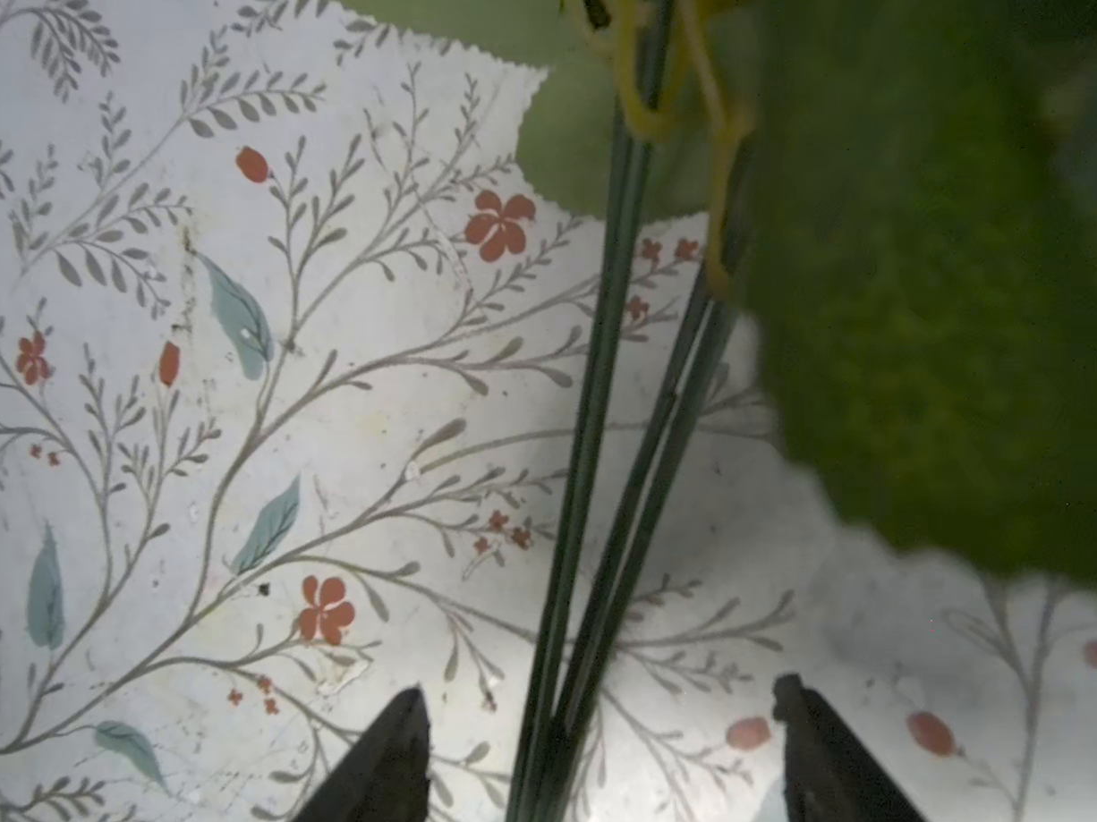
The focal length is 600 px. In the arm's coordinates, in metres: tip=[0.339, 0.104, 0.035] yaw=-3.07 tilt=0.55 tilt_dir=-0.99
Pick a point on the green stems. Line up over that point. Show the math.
Green stems: pixel (580, 505)
Going straight down, the gripper lands at: (639, 657)
Error right in the image ≈ -0.011 m
Error up in the image ≈ 0.027 m
Image right, in the arm's axes = (cos(yaw), sin(yaw)) = (cos(-3.07), sin(-3.07)) = (-0.997, -0.072)
Image up, in the arm's axes = (-sin(yaw), cos(yaw)) = (0.072, -0.997)
Move = error right × image right + error up × image up = -0.011 × (-0.997, -0.072) + 0.027 × (0.072, -0.997) = (0.013, -0.026) m
Goal = tip + move = (0.339, 0.104) + (0.013, -0.026) = (0.352, 0.078) m
Length of the move = √(0.013² + (-0.026)²) = 0.029 m
Lined up to begin with (within 0.02 m)? 0.029 ≥ 0.02, so no
